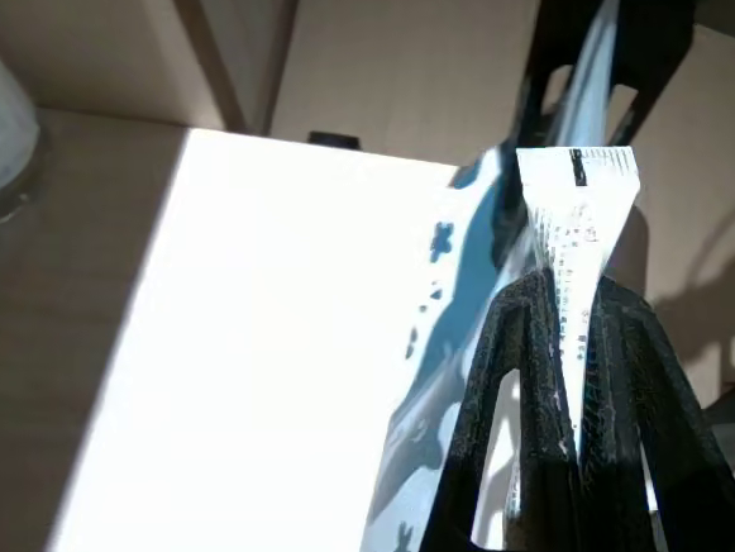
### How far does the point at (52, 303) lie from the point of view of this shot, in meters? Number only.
0.352

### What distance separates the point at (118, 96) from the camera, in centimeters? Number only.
37.6

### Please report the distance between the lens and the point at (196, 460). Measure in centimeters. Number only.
31.8

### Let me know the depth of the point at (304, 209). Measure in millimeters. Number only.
360

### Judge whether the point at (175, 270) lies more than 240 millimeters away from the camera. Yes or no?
Yes

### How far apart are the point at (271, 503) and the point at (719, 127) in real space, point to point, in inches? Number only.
45.8

